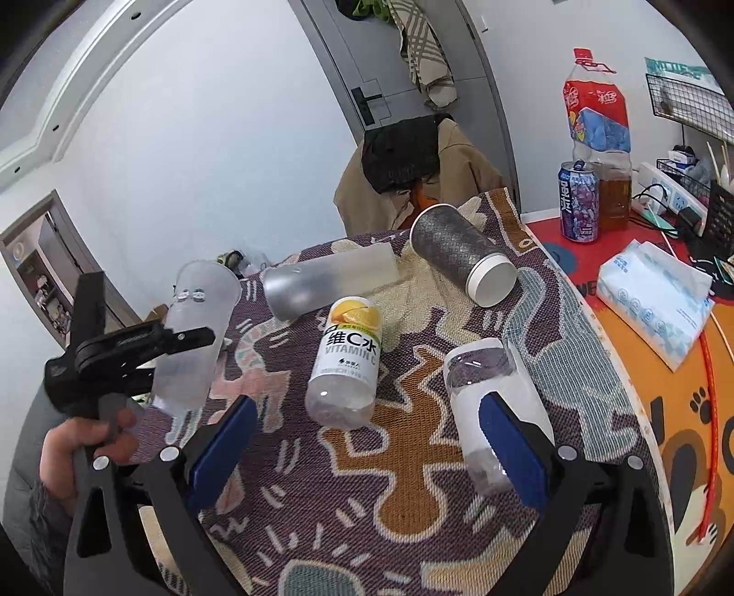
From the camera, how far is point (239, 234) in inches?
70.21

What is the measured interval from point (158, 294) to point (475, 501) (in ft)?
9.343

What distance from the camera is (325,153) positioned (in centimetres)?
144.9

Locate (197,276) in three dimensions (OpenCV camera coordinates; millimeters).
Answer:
(-191, -43, 274)

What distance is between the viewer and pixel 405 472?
0.209 meters

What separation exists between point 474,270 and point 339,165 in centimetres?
150.0

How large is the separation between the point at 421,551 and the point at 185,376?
25.6cm

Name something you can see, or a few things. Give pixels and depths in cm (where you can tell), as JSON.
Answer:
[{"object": "dark patterned cup", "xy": [459, 255], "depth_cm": 29.9}, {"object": "clear bottle", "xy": [469, 413]}, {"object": "vitamin drink bottle", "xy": [347, 362], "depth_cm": 24.6}, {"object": "patterned cloth", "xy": [413, 459], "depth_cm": 21.6}]

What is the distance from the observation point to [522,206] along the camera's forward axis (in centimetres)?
154.0

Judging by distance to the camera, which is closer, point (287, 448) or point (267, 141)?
point (287, 448)

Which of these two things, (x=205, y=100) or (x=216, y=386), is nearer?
(x=216, y=386)

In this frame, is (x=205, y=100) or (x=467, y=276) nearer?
(x=467, y=276)

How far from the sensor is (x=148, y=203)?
154.5 centimetres

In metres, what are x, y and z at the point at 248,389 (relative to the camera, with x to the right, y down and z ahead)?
(-0.162, 0.104, 0.354)

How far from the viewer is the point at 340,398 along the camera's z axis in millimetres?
235

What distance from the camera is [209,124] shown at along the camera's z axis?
4.109ft

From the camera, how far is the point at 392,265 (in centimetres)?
38.9

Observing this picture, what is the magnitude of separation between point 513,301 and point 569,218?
0.179 metres
